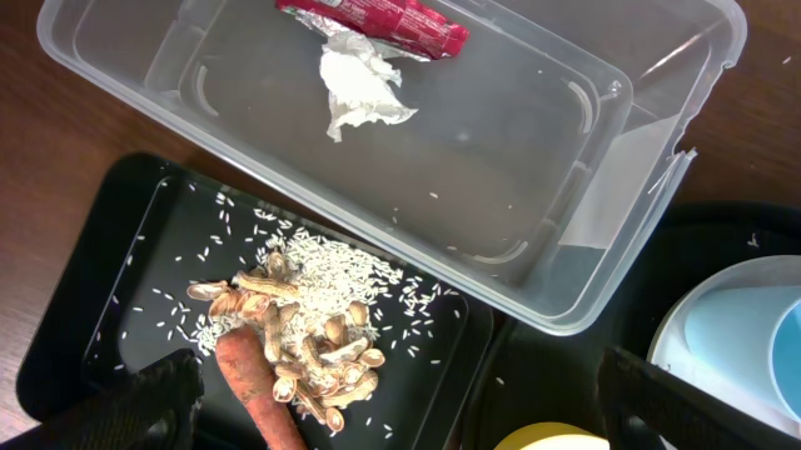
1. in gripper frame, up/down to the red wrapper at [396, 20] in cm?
To bring the jaws onto the red wrapper at [396, 20] vertically in the wrist view, the gripper should travel 7.7 centimetres up.
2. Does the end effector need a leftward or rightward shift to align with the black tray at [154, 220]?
To grasp the black tray at [154, 220], the jaws have to slide left.
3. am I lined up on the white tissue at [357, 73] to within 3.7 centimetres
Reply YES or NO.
NO
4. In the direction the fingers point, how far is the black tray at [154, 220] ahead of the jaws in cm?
In the gripper's forward direction, the gap from the tips to the black tray at [154, 220] measures 20.3 centimetres.
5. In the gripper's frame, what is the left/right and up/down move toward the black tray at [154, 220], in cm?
The sideways and vertical offset from the gripper's axis to the black tray at [154, 220] is 18.5 centimetres left and 5.8 centimetres down.
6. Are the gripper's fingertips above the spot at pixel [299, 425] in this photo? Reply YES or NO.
YES.
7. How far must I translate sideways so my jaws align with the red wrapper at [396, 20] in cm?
In the left-right direction, the red wrapper at [396, 20] is displaced from the claw by 0.4 centimetres left.
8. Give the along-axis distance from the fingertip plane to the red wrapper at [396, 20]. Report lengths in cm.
Depth-wise, along the approach, the red wrapper at [396, 20] lies in front of the fingers by 26.0 centimetres.
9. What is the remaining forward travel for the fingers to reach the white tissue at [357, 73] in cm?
Depth-wise, along the approach, the white tissue at [357, 73] lies in front of the fingers by 20.4 centimetres.
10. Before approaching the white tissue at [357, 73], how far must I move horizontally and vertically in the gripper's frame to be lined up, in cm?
Aligning the claw with the white tissue at [357, 73] in the gripper's own frame takes 2.8 centimetres left and 4.6 centimetres up.
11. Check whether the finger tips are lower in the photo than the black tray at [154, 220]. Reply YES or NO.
YES.
